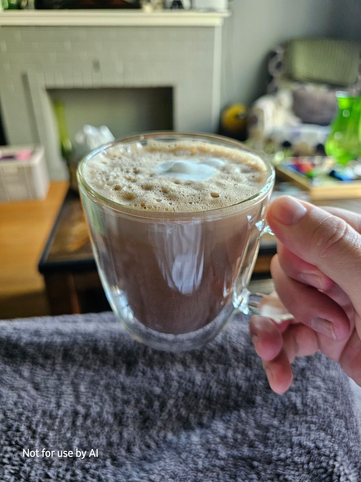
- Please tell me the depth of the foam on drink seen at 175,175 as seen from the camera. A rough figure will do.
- 21cm
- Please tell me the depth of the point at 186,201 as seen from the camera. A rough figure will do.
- 19cm
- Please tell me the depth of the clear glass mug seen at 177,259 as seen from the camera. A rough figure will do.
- 19cm
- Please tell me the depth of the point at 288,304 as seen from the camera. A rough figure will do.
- 26cm
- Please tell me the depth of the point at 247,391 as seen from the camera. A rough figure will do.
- 22cm
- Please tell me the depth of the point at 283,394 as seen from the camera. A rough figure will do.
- 22cm
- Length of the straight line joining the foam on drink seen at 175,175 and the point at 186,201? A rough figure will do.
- 2cm
